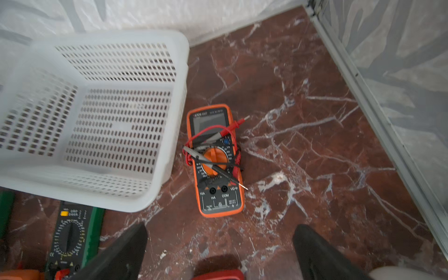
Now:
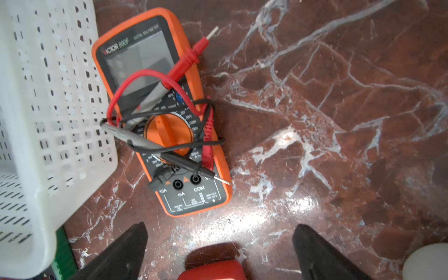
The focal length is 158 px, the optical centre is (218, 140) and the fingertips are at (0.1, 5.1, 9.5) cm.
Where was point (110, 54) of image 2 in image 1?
[196, 117]
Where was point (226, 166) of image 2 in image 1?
[243, 187]
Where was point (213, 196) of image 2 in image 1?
[233, 202]
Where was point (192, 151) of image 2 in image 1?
[227, 169]
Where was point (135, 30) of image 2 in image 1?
[211, 110]
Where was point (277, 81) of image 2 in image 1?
[274, 145]
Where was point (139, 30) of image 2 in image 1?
[212, 110]
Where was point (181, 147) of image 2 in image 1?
[222, 164]
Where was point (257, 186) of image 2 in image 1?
[259, 207]
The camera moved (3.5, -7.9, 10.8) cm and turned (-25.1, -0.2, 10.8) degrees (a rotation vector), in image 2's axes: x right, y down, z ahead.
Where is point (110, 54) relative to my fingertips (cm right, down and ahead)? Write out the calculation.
Match in image 1: (196, 117)
Lens distortion: small
With the camera's turn undone = (196, 117) rotated by (25.1, 0.2, -10.8) degrees = (181, 42)
Parallax in x = 181 - 110 = 71 px
Pixels from centre = 181 - 218 = -37 px
Depth = (focal length * move right - pixels from centre * move ahead) / parallax = (158 * 3.5 - (-37) * 10.8) / 71 = (553 - (-399.6)) / 71 = 952.6 / 71 = 13.4 cm
Right of the camera ≈ -9.2 cm
Down from the camera ≈ -6.9 cm
From the fingertips = (right, down, depth) - fingertips = (-9.2, -6.9, 13.4) - (0.1, 5.1, 9.5) = (-9.3, -12.0, 3.9) cm
Between the fingers? no
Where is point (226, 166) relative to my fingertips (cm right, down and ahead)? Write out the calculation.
Match in image 1: (243, 187)
Lens distortion: small, but non-square pixels can throw off triangulation
Depth ≈ 15.7 cm
Right of the camera ≈ 0.8 cm
Down from the camera ≈ 2.4 cm
From the fingertips = (right, down, depth) - fingertips = (0.8, 2.4, 15.7) - (0.1, 5.1, 9.5) = (0.7, -2.7, 6.2) cm
Between the fingers? no
